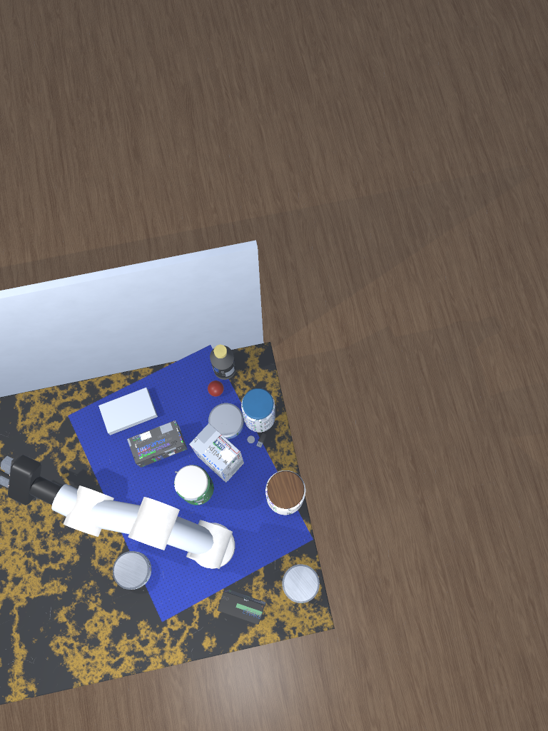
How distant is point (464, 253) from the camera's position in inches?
106.54

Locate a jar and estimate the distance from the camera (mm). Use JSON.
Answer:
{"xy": [258, 410], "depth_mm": 1645}

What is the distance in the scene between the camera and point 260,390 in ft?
5.44

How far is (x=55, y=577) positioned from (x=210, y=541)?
409 mm

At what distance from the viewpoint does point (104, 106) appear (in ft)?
9.48

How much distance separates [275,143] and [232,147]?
0.561 feet

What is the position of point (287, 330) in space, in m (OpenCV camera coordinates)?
(0.048, -0.125, 2.626)

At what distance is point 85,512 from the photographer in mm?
1491

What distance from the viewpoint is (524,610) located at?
235.6 centimetres

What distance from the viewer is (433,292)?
2664 millimetres

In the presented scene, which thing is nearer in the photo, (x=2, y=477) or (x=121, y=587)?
(x=2, y=477)

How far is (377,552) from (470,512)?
346 millimetres

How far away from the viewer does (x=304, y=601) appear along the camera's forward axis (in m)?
1.65

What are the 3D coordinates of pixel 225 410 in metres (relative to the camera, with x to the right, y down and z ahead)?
(-0.119, 0.110, 1.766)

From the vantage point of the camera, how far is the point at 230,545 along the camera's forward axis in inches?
66.07

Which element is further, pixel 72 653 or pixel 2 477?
pixel 72 653

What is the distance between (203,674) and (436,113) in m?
2.23
